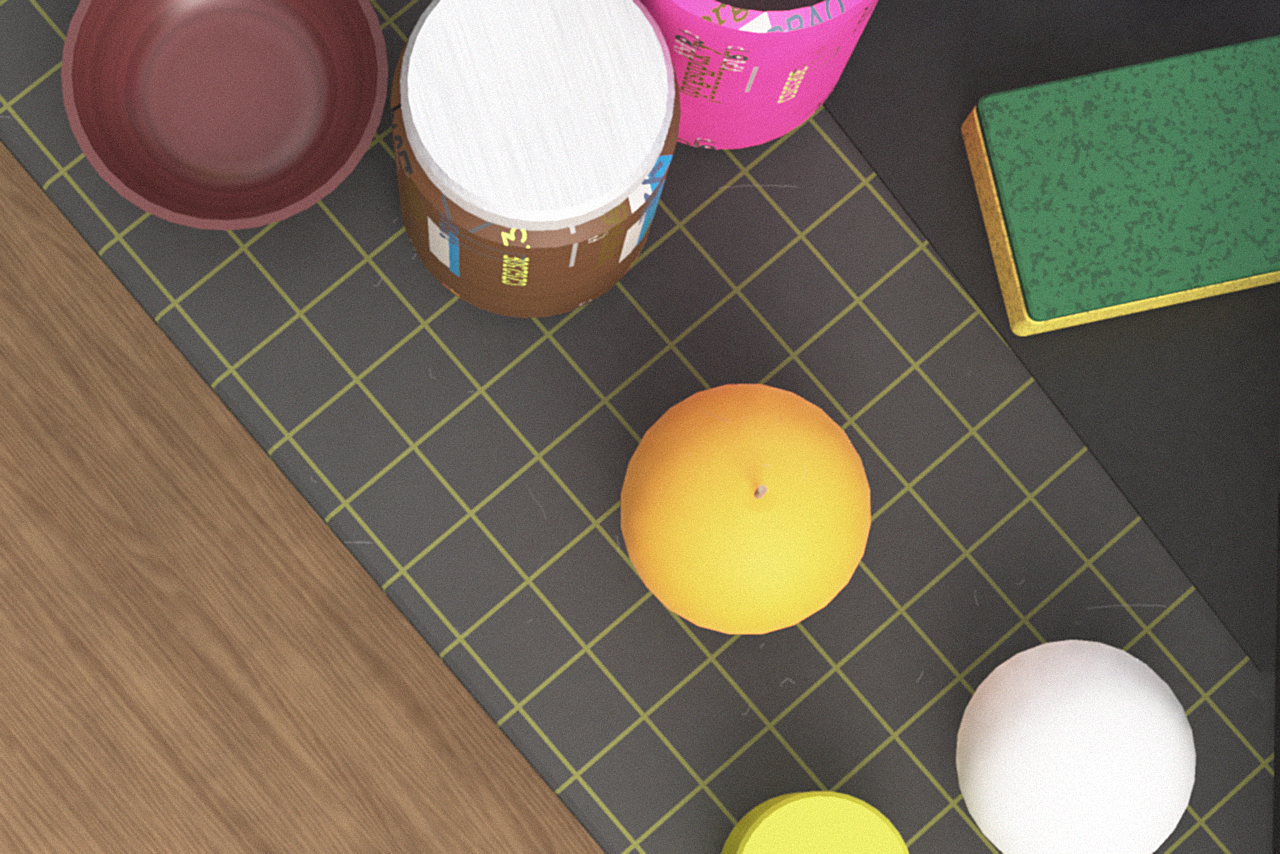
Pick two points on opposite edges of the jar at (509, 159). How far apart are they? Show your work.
Real size ≈ 7.2 cm
Opposite edges: (395, 159), (671, 159)
Size in the image = 671 - 395 = 276 px
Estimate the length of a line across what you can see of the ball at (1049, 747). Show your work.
Real size ≈ 6.5 cm
Opposite edges: (957, 747), (1193, 747)
Size in the image = 1193 - 957 = 236 px
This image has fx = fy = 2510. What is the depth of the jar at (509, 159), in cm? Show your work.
Depth = focal length · real size / size in the image = 2510 · 7.2 / 276 = 65.5 cm
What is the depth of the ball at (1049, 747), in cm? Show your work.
Depth = focal length · real size / size in the image = 2510 · 6.5 / 236 = 69.1 cm
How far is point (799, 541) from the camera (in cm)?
68.4
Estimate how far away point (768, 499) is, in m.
0.682
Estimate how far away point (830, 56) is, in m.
0.688
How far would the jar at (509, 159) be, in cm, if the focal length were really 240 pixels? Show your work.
Depth = focal length · real size / size in the image = 240 · 7.2 / 276 = 6.3 cm
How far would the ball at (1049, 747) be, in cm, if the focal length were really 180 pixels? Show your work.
Depth = focal length · real size / size in the image = 180 · 6.5 / 236 = 5.0 cm
